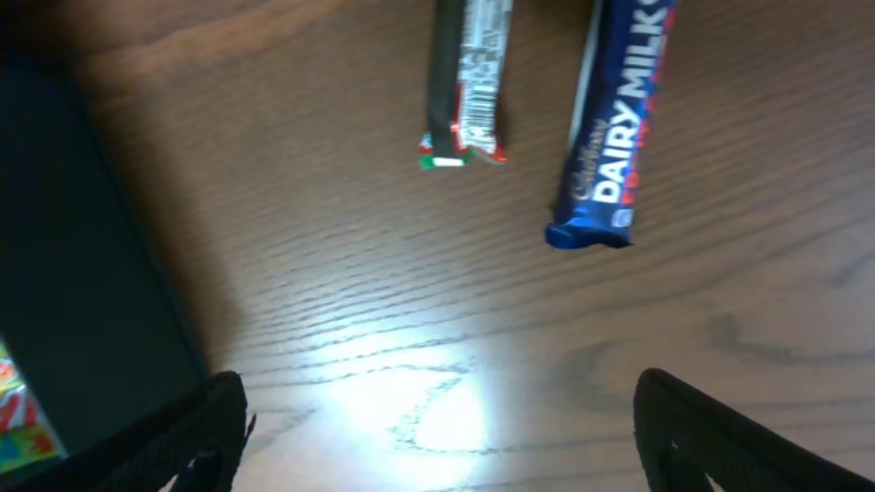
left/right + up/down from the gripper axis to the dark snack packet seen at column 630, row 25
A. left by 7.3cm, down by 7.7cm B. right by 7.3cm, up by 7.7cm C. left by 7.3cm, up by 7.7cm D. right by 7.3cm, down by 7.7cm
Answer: B.
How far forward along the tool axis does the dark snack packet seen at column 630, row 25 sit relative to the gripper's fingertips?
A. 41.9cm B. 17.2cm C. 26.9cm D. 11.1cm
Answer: D.
